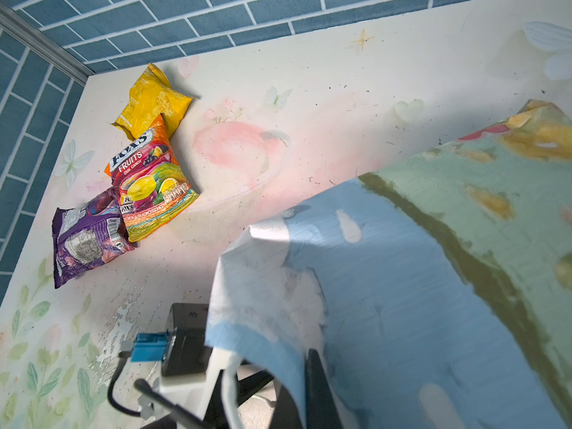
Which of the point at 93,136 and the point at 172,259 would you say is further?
the point at 93,136

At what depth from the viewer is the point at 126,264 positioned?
40.9 cm

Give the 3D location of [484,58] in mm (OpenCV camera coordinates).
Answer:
(245, -181, 290)

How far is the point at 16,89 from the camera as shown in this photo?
0.549m

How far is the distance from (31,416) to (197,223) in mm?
384

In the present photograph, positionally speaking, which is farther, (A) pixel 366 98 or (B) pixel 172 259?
(B) pixel 172 259

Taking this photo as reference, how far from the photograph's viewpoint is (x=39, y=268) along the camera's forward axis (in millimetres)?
490

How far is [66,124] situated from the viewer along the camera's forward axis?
24.64 inches

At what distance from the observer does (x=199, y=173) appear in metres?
0.406

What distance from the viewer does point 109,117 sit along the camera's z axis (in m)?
0.536

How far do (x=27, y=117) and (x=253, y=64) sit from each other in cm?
51.7

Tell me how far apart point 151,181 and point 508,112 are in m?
0.465

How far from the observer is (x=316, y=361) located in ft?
0.232

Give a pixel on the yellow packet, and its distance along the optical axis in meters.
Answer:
(149, 100), 0.423 meters

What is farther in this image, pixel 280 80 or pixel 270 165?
pixel 280 80

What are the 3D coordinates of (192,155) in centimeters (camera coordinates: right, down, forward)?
(-15.7, -9.2, 42.4)

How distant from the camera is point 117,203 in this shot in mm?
392
